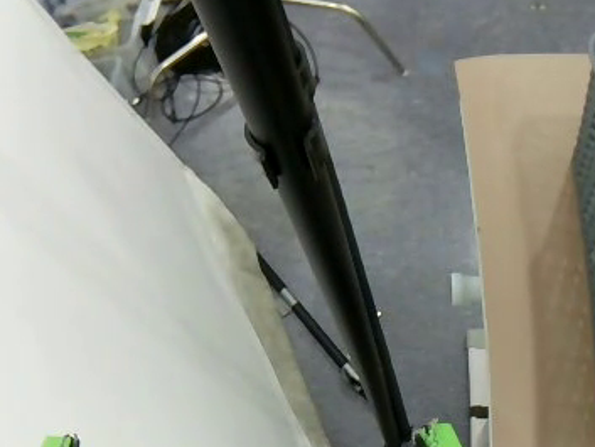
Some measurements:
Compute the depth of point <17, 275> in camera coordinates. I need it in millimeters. 500 mm
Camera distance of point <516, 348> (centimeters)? 42.5 cm
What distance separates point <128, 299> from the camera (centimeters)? 72.5 cm
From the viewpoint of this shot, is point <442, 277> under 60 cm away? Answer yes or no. No
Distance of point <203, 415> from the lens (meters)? 0.737 m
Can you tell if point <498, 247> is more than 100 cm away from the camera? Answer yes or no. No
